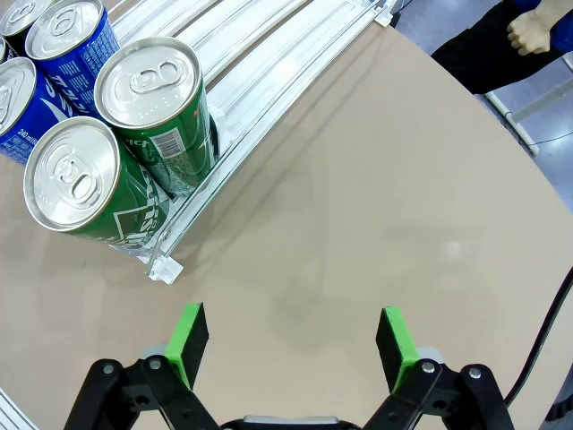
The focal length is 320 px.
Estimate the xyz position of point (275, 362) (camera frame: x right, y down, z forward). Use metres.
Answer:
(-0.008, 0.114, 0.252)

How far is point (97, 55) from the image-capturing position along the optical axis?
0.143 m

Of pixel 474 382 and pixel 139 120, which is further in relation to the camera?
pixel 139 120

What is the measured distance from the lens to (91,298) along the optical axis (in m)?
0.237

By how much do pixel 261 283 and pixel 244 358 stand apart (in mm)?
65

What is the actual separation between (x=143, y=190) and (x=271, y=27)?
0.787ft

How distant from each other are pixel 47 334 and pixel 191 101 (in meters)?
0.251

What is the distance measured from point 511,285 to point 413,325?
141 millimetres

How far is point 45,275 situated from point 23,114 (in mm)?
176

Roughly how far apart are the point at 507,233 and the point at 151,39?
374 millimetres

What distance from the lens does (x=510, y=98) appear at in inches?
57.73

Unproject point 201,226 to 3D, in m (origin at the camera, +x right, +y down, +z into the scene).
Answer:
(-0.068, 0.001, 0.260)

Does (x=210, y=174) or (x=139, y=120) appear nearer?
(x=139, y=120)

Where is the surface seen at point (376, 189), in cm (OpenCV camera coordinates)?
(8.4, -3.3, 28.6)

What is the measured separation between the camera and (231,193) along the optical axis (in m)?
0.267

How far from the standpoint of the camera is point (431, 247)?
0.286m

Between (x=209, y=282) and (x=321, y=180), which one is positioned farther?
(x=321, y=180)

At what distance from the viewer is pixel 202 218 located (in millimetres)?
261

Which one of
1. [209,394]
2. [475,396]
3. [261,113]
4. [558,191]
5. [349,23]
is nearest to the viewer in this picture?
[475,396]

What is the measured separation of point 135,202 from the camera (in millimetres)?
148

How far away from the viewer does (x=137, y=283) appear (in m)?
0.246

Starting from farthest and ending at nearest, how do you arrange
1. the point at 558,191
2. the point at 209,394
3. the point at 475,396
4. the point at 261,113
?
the point at 558,191 → the point at 261,113 → the point at 209,394 → the point at 475,396

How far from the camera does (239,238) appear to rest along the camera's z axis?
26.3 cm
